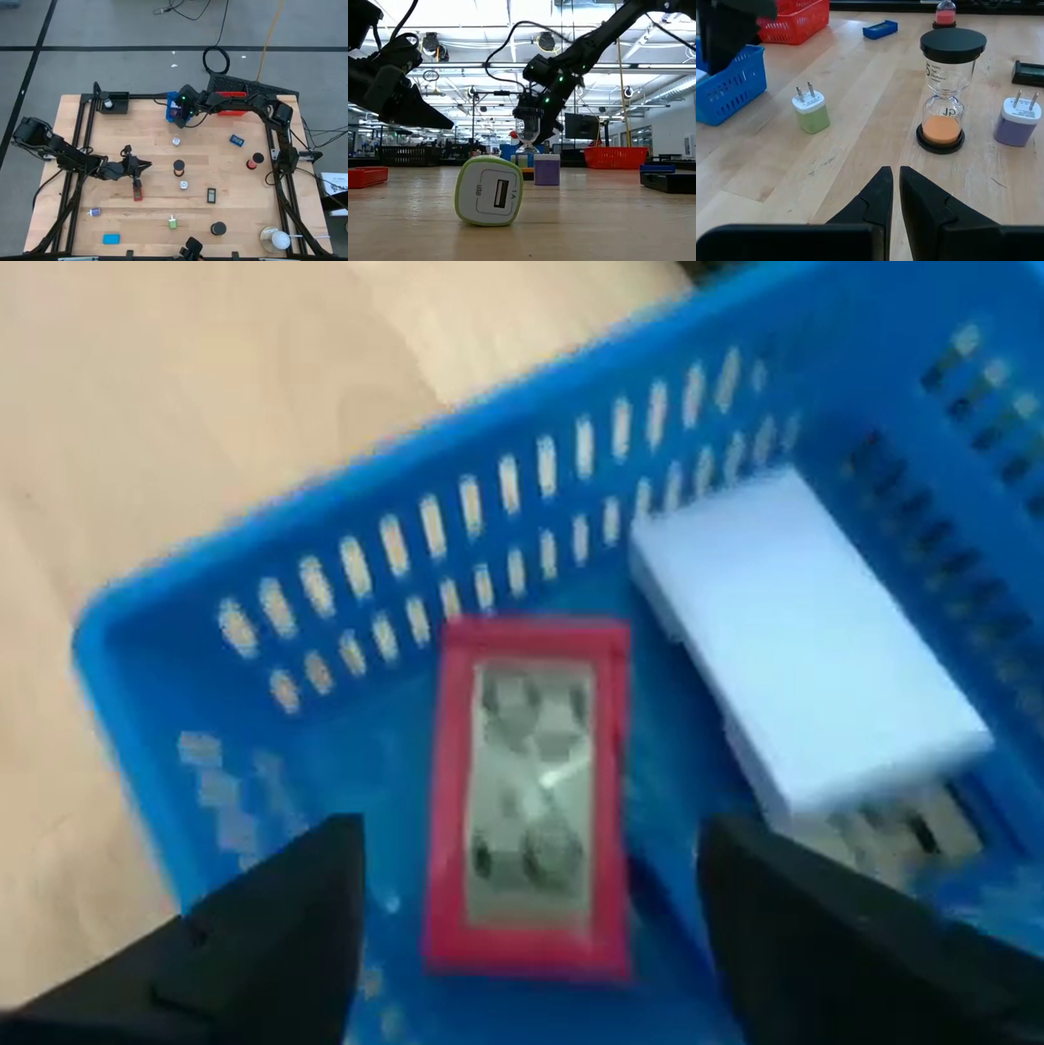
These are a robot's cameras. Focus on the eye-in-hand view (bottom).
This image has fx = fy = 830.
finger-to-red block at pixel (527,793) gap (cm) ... 3
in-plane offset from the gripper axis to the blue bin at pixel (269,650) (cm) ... left by 4, then up by 2
